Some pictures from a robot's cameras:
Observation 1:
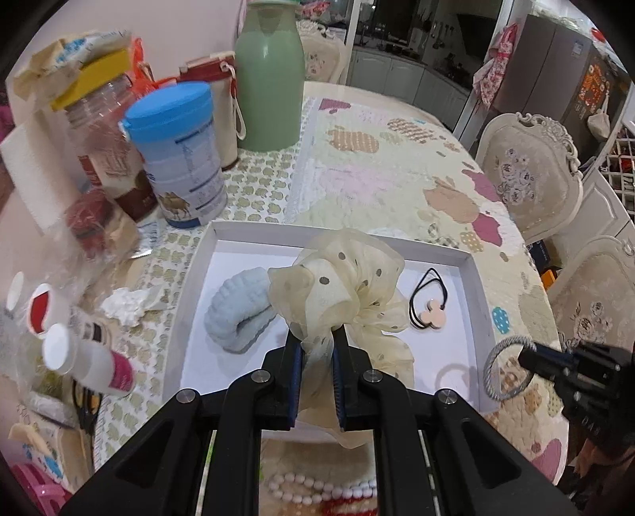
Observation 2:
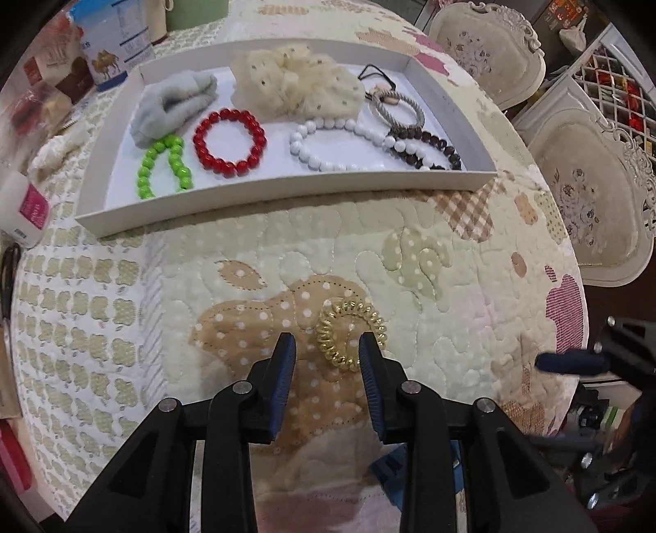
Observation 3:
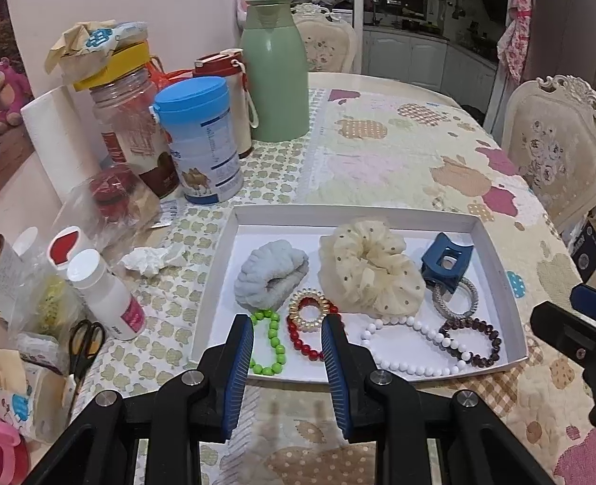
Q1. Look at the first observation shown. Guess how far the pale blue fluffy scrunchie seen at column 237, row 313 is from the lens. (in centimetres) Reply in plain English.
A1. Along the camera's viewing axis, the pale blue fluffy scrunchie seen at column 237, row 313 is 20.0 cm out.

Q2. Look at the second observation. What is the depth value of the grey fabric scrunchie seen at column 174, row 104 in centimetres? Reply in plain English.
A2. The grey fabric scrunchie seen at column 174, row 104 sits 13.7 cm from the camera.

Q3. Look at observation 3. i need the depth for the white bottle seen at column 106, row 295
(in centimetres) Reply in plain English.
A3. Relative to the camera, the white bottle seen at column 106, row 295 sits at a depth of 23.2 cm.

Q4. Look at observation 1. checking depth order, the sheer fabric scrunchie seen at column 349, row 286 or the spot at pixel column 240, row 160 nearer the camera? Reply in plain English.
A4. Of the spot at pixel column 240, row 160 and the sheer fabric scrunchie seen at column 349, row 286, the one nearer the lens is the sheer fabric scrunchie seen at column 349, row 286.

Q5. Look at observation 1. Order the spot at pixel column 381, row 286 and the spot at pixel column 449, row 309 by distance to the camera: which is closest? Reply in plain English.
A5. Of the spot at pixel column 381, row 286 and the spot at pixel column 449, row 309, the one in front from the camera's view is the spot at pixel column 381, row 286.

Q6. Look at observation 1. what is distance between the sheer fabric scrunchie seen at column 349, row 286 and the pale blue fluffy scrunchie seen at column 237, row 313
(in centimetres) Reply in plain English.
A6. The pale blue fluffy scrunchie seen at column 237, row 313 lies at a distance from the sheer fabric scrunchie seen at column 349, row 286 of about 11.8 cm.

